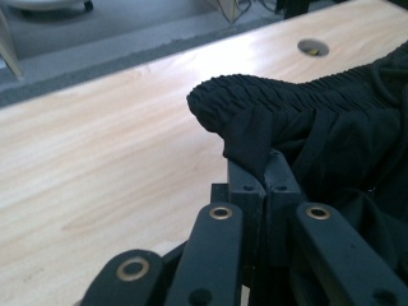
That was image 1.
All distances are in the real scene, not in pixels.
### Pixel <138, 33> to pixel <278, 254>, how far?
The 3D distance between pixel <138, 33> and pixel <278, 254> comes to 1.615 m.

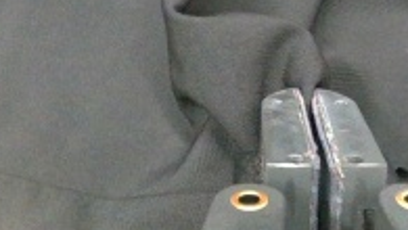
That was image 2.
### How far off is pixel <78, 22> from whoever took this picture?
Pixel <78, 22> is at a depth of 0.173 m.

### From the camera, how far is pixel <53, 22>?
The camera sees pixel <53, 22> at a depth of 0.175 m.

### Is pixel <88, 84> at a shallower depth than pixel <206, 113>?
No.

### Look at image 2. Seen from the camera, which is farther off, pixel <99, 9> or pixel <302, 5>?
Out of pixel <99, 9> and pixel <302, 5>, the one further from the camera is pixel <99, 9>.

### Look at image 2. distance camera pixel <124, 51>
The depth of pixel <124, 51> is 0.162 m.

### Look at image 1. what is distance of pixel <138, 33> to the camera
The distance between the camera and pixel <138, 33> comes out to 1.503 m.

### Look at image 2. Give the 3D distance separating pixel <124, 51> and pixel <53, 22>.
The distance separating pixel <124, 51> and pixel <53, 22> is roughly 0.033 m.

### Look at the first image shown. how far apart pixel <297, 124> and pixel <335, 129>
From pixel <297, 124> to pixel <335, 129> it is 0.024 m.

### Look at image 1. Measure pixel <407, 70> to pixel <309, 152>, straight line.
Measured point to point, pixel <407, 70> and pixel <309, 152> are 0.105 m apart.

